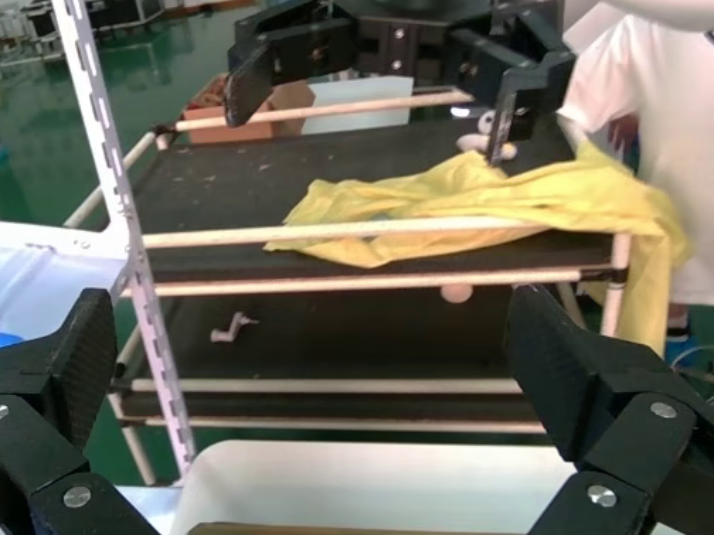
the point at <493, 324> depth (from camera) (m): 1.5
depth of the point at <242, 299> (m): 1.7
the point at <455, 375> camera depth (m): 1.4
